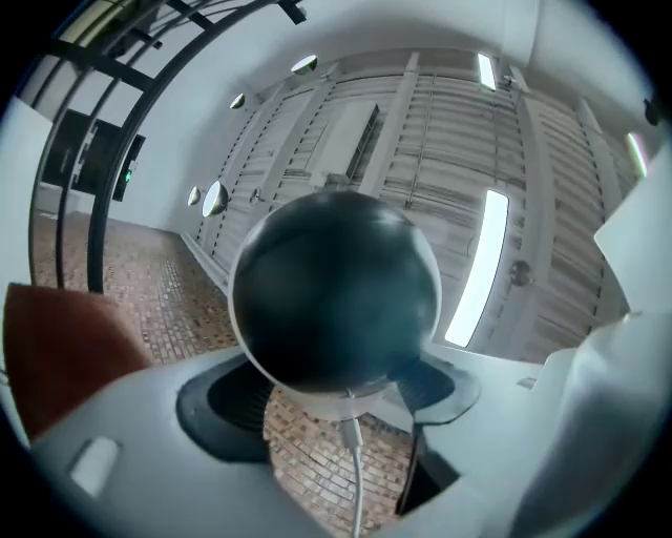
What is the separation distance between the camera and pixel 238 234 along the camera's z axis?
10.296 feet

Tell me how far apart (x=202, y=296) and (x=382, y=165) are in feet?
9.33

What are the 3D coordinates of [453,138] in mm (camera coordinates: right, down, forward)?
(1565, -1712, 1476)

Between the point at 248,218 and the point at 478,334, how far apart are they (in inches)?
140.41

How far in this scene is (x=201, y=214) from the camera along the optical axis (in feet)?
14.14

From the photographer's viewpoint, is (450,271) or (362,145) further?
(362,145)

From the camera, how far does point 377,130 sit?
191.6 cm

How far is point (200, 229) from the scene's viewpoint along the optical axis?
442.0 centimetres

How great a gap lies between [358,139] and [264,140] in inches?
124.88

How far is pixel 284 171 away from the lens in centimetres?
264.1

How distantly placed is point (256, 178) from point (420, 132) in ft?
10.90

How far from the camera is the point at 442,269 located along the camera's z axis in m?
1.49

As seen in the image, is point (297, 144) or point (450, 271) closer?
point (450, 271)

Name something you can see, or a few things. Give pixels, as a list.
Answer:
- thin white cable (356, 478)

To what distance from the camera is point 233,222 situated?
10.862 ft

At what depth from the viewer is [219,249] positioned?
348.7cm

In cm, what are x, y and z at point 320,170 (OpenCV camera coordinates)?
(-19.3, -123.0, 185.8)

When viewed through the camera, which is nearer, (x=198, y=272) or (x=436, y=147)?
(x=436, y=147)
